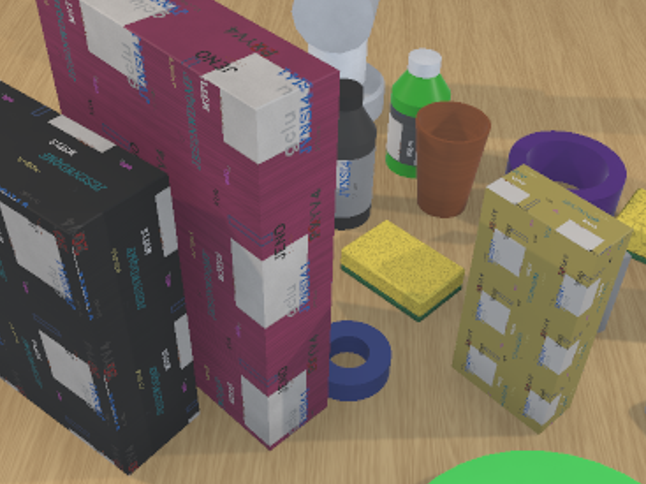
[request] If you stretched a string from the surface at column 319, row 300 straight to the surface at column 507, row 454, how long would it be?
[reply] Estimated: 17.4 cm.
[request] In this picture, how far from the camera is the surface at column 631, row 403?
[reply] Maybe 62.4 cm.
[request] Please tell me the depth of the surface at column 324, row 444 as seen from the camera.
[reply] It's roughly 59.4 cm from the lens.
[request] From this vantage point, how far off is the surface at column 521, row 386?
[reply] 59.2 cm.
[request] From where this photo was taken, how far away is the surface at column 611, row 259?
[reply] It's roughly 50.6 cm from the lens.
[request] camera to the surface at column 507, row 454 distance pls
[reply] It's roughly 57.1 cm from the lens.
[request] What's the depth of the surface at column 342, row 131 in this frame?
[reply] 70.8 cm from the camera.
